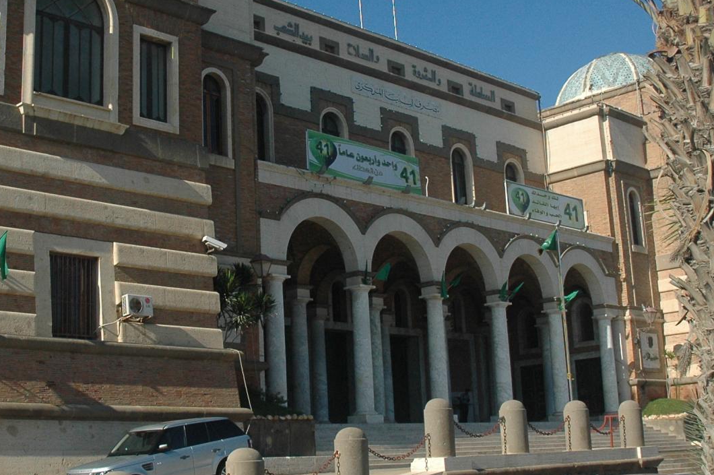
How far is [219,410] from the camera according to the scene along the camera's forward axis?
2197 centimetres

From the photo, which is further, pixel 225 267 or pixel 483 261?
pixel 483 261

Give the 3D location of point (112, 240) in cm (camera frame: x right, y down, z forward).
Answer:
(-485, 6, 2134)

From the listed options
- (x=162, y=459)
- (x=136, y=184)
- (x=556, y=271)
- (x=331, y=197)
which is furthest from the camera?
(x=556, y=271)

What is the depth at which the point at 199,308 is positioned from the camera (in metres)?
22.3

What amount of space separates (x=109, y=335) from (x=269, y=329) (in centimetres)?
638

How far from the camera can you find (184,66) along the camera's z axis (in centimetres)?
2367

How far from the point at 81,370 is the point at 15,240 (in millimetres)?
2731

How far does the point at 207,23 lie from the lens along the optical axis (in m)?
26.5

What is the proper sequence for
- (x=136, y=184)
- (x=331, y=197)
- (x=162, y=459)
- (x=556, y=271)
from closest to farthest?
(x=162, y=459) < (x=136, y=184) < (x=331, y=197) < (x=556, y=271)

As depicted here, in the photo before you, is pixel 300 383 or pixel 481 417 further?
pixel 481 417

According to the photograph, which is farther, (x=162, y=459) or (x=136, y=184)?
(x=136, y=184)

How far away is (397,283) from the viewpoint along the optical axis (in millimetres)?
35843

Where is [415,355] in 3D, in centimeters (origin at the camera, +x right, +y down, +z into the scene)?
(188, 386, 3629)

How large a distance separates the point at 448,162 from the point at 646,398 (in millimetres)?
10788

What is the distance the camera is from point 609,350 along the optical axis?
37.9 m

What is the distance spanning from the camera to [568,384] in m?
36.0

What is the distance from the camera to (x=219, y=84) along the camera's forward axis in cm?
2682

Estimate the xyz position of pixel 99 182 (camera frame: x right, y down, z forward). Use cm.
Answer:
(-511, -109, 2128)

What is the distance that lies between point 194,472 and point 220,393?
3.93 m

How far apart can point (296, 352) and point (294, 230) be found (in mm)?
3586

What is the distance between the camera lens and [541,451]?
79.1ft

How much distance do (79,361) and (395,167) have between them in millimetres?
13115
